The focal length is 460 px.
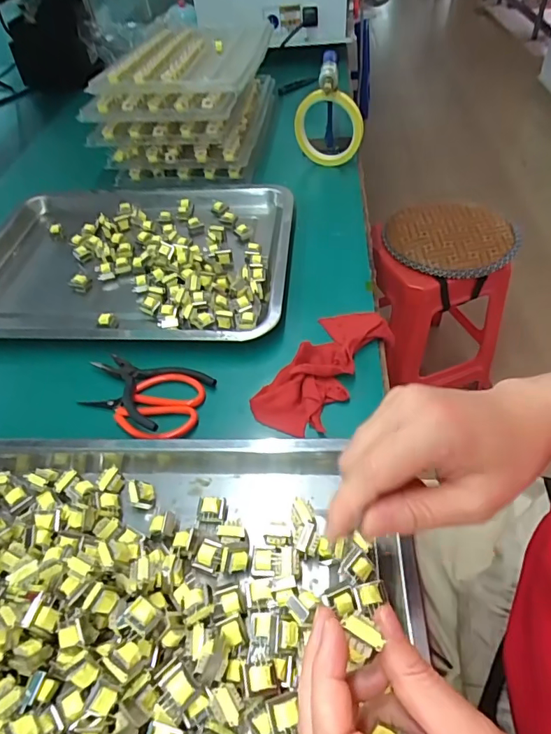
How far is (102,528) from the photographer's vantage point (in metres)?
0.333

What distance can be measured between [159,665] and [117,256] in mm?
426

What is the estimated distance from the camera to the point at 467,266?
0.940m

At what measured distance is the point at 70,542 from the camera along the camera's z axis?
30.7 cm

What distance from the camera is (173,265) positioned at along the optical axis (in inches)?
20.58

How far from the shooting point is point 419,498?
0.224m

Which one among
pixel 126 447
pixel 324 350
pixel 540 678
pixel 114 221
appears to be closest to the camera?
pixel 540 678

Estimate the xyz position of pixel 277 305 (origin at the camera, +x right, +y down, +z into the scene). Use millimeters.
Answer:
(2, -62, 462)

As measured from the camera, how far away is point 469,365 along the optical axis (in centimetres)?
113.9

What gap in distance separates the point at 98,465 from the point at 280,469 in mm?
154

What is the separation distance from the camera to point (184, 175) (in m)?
0.669

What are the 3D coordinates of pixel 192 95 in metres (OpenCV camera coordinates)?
(-0.107, -0.352, 0.595)

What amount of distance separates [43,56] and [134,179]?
512mm

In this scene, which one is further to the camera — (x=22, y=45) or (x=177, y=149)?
(x=22, y=45)

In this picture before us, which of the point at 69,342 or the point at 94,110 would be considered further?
the point at 94,110

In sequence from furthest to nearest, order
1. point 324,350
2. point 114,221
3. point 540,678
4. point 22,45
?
1. point 22,45
2. point 114,221
3. point 324,350
4. point 540,678

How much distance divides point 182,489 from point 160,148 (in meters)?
0.507

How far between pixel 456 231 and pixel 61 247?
79.2cm

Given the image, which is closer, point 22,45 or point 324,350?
point 324,350

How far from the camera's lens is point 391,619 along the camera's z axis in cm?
21.5

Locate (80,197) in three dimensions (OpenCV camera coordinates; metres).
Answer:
(-0.276, -0.240, 0.651)

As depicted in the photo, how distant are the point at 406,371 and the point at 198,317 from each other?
777 mm

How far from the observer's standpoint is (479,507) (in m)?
0.217
